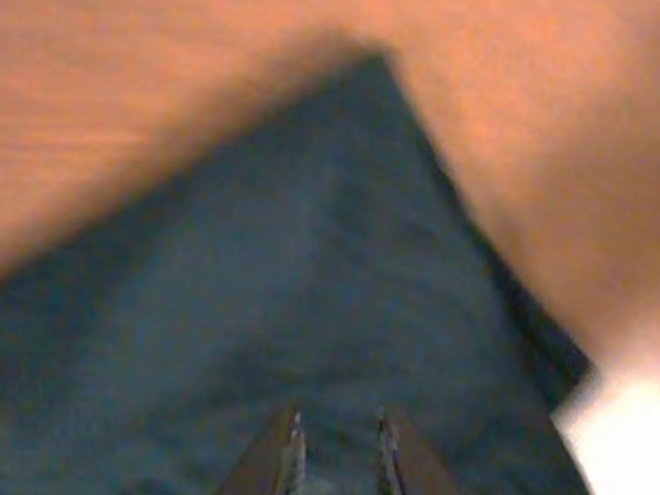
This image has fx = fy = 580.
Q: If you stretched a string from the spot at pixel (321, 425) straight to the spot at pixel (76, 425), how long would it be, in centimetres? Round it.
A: roughly 12 cm
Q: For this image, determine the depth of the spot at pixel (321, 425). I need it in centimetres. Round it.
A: roughly 31 cm
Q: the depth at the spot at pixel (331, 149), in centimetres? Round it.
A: roughly 32 cm
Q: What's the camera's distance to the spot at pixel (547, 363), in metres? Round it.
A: roughly 0.32 m
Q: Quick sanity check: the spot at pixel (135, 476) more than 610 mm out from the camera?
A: no
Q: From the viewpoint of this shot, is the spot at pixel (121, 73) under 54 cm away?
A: yes
